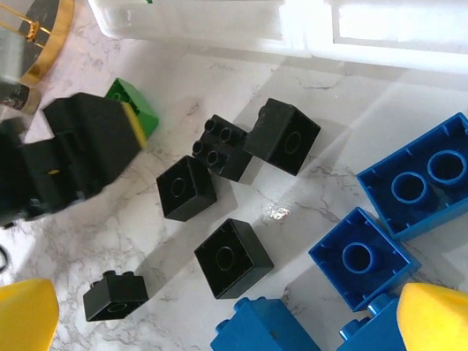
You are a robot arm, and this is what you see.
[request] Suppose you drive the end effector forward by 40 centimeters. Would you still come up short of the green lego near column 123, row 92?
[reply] No.
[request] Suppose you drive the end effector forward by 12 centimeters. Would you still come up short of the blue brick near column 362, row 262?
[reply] No.
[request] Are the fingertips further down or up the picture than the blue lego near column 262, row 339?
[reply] Up.
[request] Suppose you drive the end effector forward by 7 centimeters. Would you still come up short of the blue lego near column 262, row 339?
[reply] No.
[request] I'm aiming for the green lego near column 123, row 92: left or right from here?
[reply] Left.
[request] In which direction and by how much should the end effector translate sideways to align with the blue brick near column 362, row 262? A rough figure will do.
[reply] Right 2 inches.
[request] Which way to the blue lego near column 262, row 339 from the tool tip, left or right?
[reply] Right.
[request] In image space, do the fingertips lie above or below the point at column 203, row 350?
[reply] Above.
